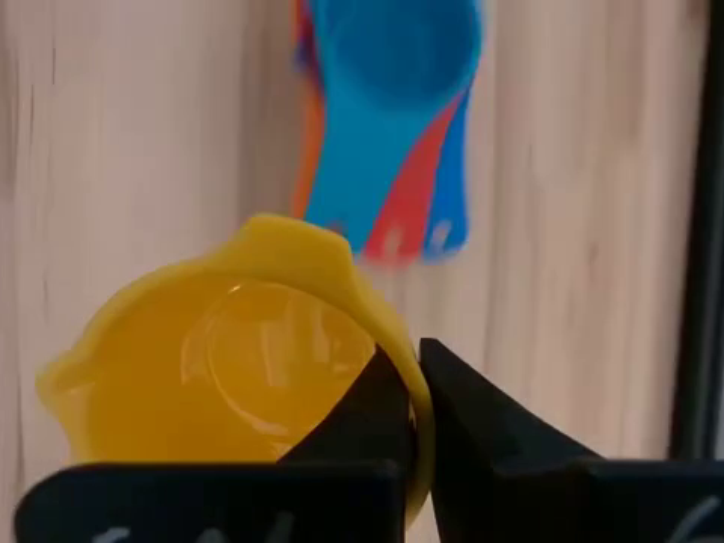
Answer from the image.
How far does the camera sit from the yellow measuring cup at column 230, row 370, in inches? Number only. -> 4.8
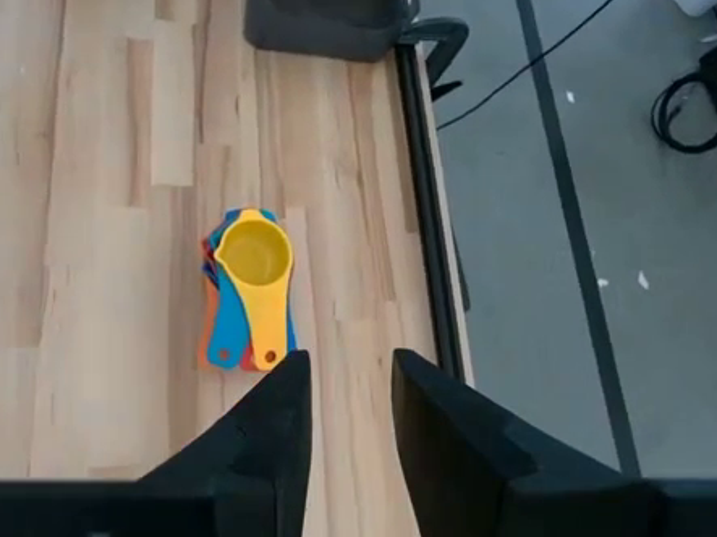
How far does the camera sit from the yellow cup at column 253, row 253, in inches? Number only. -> 18.4
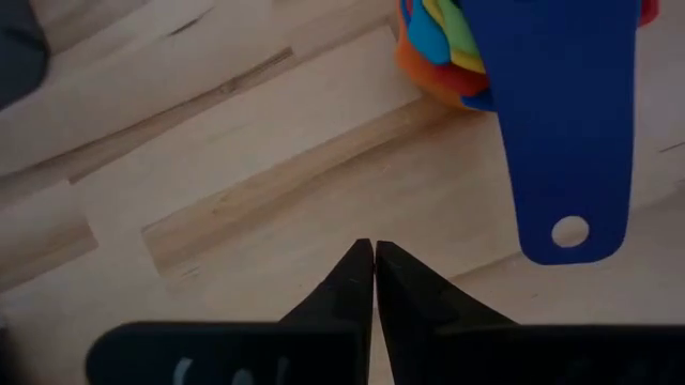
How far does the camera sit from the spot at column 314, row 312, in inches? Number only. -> 2.4
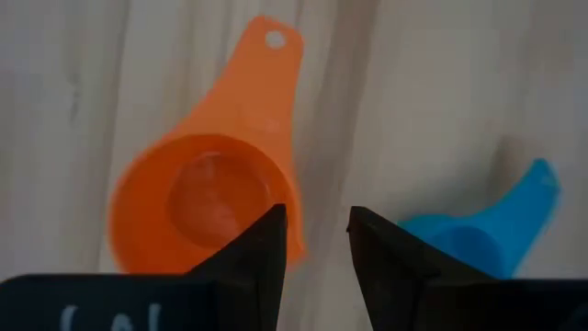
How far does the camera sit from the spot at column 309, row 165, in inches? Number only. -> 7.8
